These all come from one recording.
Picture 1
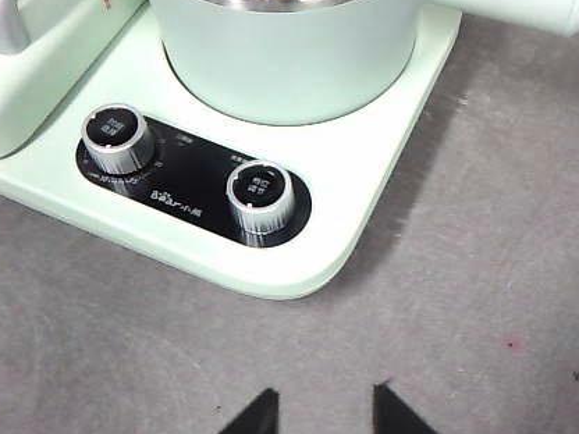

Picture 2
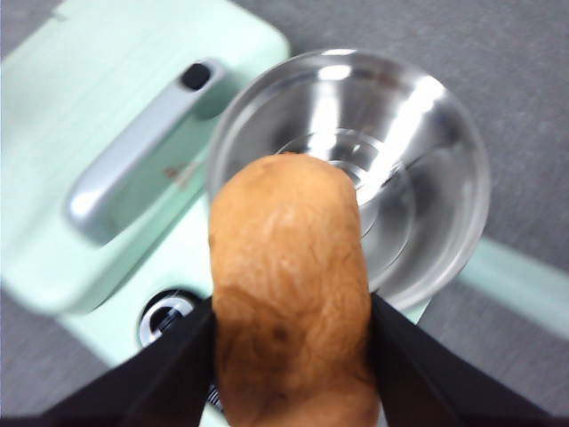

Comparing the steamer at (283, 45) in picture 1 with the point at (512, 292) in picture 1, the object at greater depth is the point at (512, 292) in picture 1.
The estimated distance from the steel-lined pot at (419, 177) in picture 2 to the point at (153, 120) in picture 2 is 170 millimetres.
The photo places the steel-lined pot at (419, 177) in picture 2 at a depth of 260 millimetres.
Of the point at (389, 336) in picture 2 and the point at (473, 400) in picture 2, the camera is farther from the point at (389, 336) in picture 2.
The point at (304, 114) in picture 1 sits 351 millimetres from the camera.
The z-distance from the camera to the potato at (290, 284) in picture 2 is 99 millimetres.
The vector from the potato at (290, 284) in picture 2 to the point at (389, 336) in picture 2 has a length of 26 millimetres.
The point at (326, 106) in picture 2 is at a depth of 258 millimetres.
